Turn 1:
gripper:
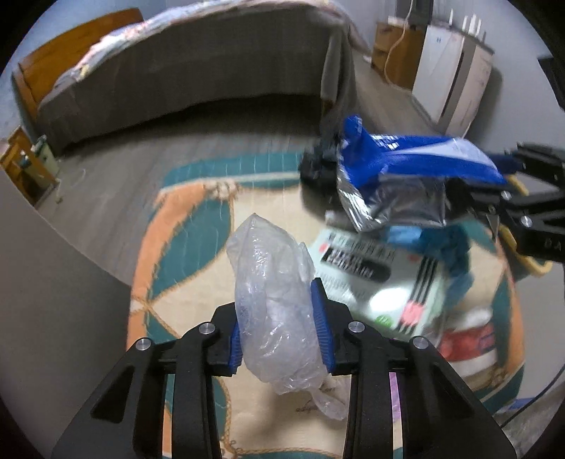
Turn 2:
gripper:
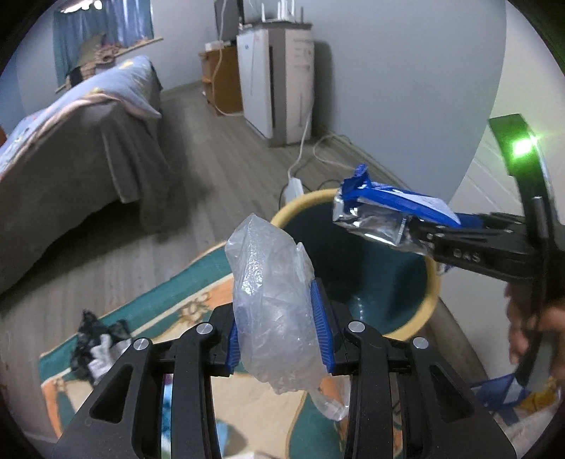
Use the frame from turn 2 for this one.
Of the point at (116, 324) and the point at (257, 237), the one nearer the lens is the point at (257, 237).
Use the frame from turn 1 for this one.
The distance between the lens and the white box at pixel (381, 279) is 16.4 centimetres.
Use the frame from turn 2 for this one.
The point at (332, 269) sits 49.0 centimetres from the camera.
